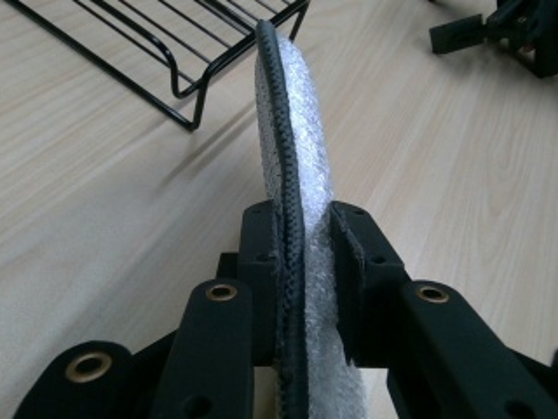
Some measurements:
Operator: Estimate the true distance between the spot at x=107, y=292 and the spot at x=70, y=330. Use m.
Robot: roughly 0.019 m
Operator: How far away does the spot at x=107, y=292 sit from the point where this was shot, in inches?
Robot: roughly 6.0 in
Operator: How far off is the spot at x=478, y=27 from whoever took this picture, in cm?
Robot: roughly 31.2 cm
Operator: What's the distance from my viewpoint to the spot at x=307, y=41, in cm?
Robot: roughly 28.8 cm
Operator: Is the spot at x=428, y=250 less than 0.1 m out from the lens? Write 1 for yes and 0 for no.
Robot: 0
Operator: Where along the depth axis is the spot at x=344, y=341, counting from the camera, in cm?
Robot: roughly 8.7 cm
